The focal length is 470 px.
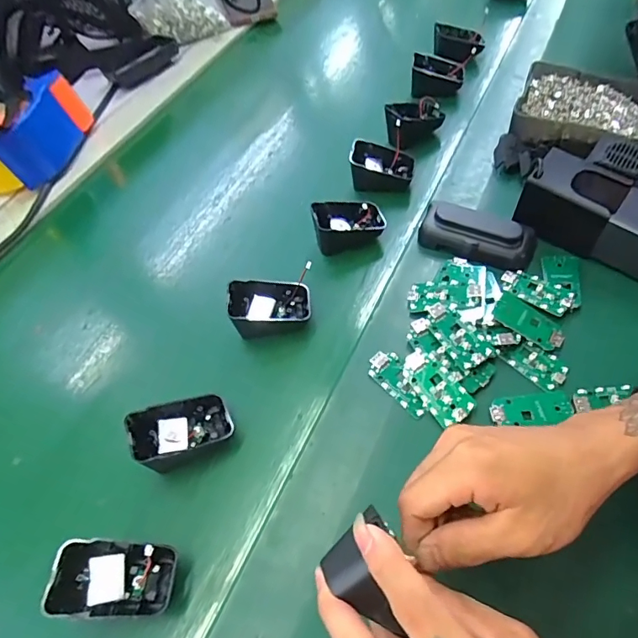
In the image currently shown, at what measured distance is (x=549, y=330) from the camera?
14.98 inches

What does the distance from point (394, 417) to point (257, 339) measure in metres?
0.149

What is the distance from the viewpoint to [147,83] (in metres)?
0.748

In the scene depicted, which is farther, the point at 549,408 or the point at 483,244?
the point at 483,244

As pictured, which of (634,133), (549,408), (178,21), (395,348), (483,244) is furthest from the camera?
(178,21)

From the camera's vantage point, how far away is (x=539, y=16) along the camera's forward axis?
726mm

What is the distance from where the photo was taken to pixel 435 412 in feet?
1.155

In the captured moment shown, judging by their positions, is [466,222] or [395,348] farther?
[466,222]

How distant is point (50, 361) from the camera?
66.7 centimetres

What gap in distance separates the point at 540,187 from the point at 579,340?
0.467 ft

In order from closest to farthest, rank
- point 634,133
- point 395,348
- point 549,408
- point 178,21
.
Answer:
1. point 549,408
2. point 395,348
3. point 634,133
4. point 178,21

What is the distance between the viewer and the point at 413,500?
0.235 metres

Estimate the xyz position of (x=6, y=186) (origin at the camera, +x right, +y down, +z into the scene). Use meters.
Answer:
(-0.340, -0.143, 0.596)

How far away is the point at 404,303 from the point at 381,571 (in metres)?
0.255

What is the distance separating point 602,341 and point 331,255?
10.52 inches

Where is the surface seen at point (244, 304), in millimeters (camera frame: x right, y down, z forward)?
(-59, -10, 418)

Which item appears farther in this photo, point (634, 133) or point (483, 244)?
point (634, 133)

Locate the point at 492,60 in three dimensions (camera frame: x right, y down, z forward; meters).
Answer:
(0.247, -0.356, 0.667)

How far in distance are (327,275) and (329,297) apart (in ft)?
0.083

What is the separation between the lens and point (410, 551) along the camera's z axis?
241mm

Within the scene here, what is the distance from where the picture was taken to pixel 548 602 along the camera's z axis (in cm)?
27.8

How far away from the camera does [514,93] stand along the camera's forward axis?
0.599m

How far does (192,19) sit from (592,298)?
0.712 m
